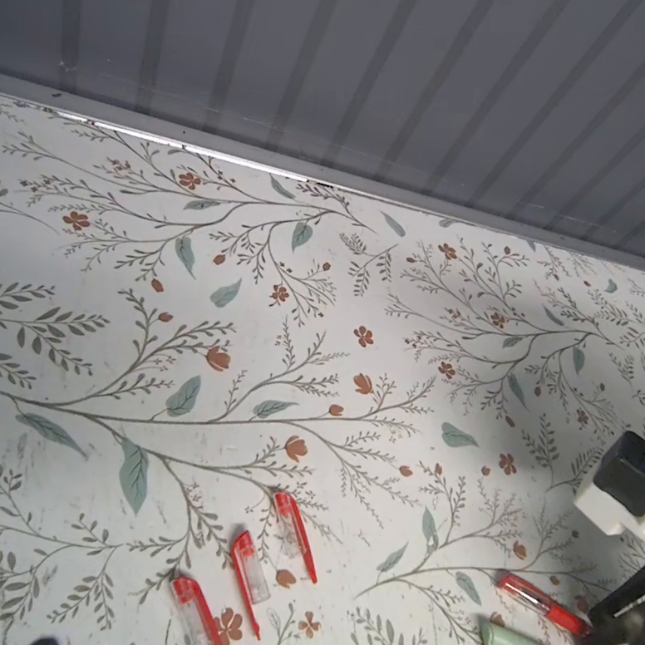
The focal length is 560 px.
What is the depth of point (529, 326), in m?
0.52
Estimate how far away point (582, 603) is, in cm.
39.2
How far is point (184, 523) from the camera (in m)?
0.31
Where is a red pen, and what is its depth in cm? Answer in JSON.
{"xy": [519, 589], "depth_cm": 37.1}
